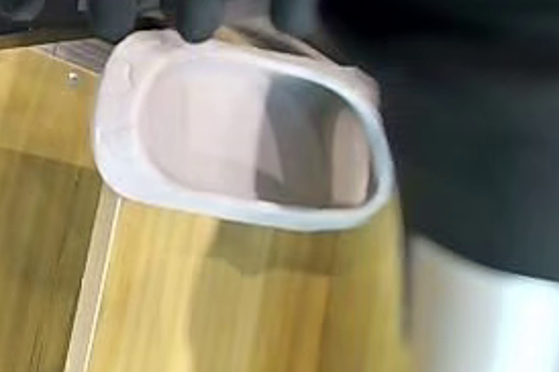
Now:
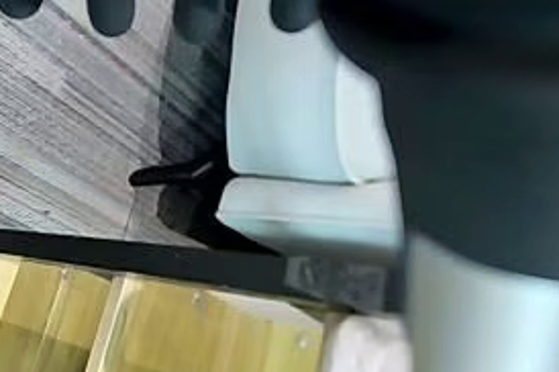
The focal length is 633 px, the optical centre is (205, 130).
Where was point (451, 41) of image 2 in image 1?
on the gripper
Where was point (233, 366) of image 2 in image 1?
hidden
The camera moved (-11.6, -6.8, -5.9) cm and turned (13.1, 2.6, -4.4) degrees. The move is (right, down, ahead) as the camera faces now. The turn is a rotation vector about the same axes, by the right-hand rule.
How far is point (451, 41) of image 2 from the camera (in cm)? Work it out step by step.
Match in image 1: it moves with the camera, so can't triangulate
Depth by eye: about 5.5 cm
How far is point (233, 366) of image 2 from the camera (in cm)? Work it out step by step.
Match in image 1: hidden, so can't triangulate
Depth by eye: about 53.3 cm
